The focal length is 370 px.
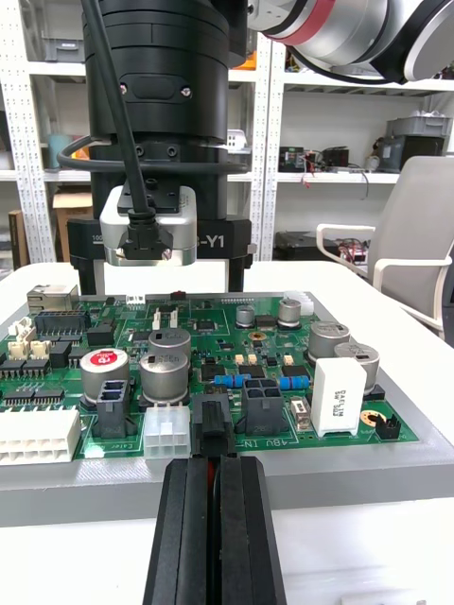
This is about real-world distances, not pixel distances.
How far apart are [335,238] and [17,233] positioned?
1.76 meters

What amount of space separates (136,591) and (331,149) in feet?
9.13

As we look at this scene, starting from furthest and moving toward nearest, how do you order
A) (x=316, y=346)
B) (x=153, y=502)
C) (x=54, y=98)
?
(x=54, y=98)
(x=316, y=346)
(x=153, y=502)

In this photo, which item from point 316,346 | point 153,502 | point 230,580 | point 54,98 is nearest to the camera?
point 230,580

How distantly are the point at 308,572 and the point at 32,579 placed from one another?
0.331ft

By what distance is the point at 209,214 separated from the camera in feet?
0.73

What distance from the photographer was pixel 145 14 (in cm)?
18.8

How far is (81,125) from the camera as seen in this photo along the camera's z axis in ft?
7.34

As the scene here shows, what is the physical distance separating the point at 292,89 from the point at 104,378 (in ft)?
8.76

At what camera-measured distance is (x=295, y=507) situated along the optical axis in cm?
12.7

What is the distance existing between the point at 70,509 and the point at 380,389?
12.9 cm

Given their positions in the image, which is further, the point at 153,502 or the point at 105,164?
the point at 105,164

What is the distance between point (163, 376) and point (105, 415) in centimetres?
2.6

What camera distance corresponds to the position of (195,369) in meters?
0.18

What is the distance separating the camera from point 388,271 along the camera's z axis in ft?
3.63

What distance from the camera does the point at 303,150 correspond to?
226.8 cm

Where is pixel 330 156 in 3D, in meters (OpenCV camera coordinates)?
(0.737, -1.002, 2.553)

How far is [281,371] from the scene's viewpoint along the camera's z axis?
18.2 centimetres

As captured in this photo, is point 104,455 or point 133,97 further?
point 133,97

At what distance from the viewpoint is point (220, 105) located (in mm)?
220

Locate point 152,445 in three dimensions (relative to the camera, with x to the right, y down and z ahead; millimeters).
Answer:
(-24, 48, 124)

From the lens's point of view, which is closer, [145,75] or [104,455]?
[104,455]

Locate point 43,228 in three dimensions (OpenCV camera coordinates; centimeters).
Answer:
(-103.7, -41.9, 211.8)
